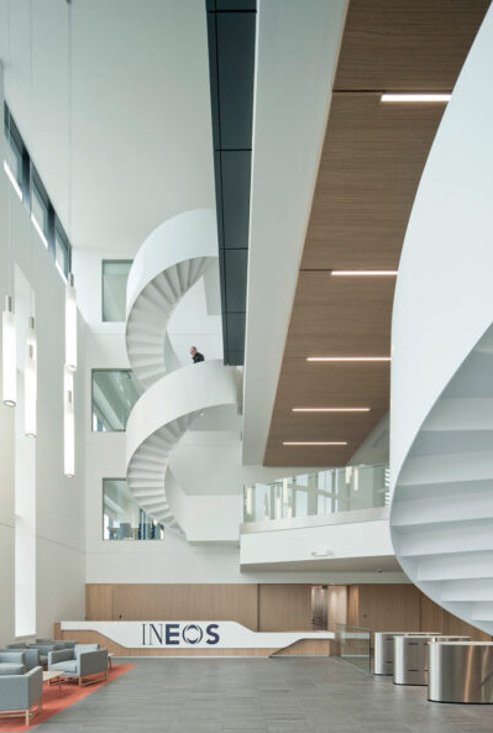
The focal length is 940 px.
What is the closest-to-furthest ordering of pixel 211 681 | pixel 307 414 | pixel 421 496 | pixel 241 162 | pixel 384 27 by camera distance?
pixel 384 27, pixel 421 496, pixel 241 162, pixel 211 681, pixel 307 414

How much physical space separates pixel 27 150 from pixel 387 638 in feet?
39.5

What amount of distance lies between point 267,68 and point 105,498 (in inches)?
765

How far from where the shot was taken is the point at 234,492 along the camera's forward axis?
24.6 meters

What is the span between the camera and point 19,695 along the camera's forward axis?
1070cm

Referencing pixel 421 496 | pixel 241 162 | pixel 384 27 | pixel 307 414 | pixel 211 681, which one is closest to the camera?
pixel 384 27

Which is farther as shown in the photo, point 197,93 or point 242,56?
point 197,93

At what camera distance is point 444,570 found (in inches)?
294

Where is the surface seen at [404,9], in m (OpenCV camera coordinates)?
(0.94, -2.12, 5.59)

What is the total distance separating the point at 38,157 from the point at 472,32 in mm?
15395

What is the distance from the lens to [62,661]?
15.3 m

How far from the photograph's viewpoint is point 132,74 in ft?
55.2

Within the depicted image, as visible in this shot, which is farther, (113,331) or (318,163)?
(113,331)

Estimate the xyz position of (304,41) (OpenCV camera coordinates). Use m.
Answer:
(0.38, -2.12, 6.14)

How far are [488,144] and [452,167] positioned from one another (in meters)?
0.51

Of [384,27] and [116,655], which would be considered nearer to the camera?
[384,27]

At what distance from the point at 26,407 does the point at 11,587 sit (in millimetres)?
6078

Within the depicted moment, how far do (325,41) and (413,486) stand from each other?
9.94ft

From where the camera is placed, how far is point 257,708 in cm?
1192

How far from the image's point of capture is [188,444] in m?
25.0

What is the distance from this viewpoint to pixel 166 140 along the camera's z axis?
63.8 ft

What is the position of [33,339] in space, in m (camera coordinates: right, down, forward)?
(-2.57, -0.33, 11.38)

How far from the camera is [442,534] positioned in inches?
282
